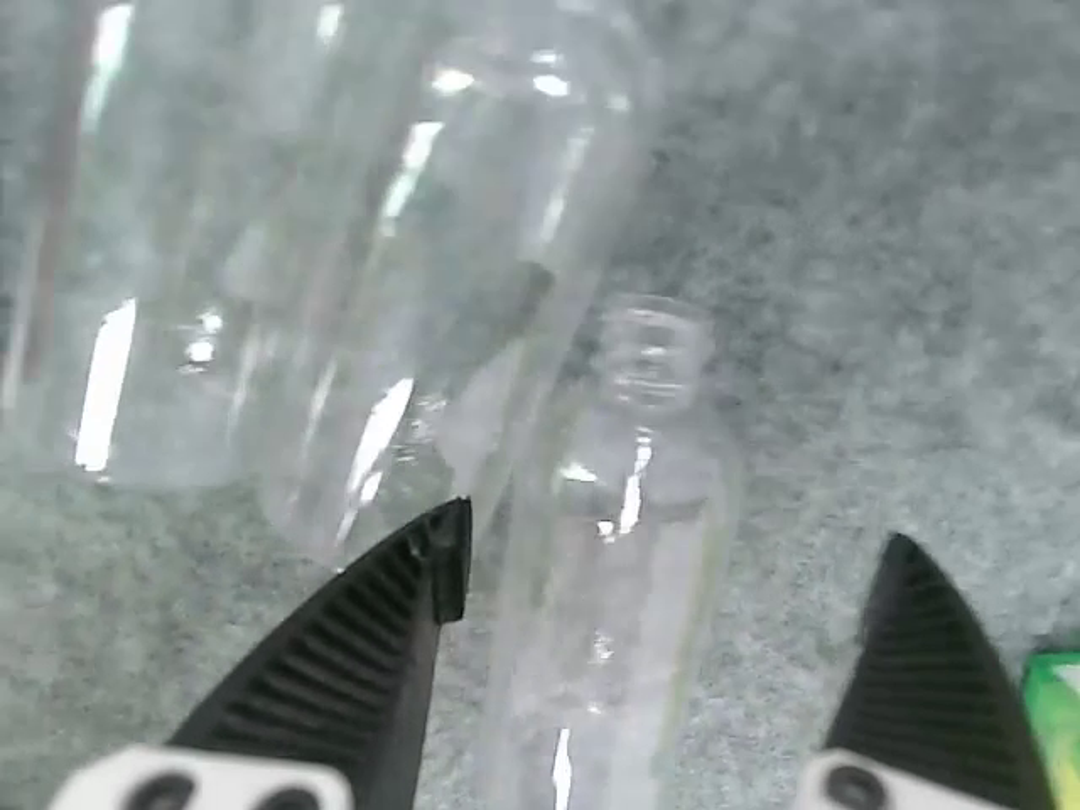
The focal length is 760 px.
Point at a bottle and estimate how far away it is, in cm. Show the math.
Location: (625, 502)
Endpoints: (510, 545), (721, 571)
Apparent size = √((721 − 510)² + (571 − 545)²) = 213 px
Actual size ≈ 4.9 cm
Distance from the camera = focal length × actual size / apparent size = 760 × 4.9 / 213 = 17.5 cm
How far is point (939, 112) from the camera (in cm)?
13.9
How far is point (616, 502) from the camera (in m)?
0.17
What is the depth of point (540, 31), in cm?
13.4
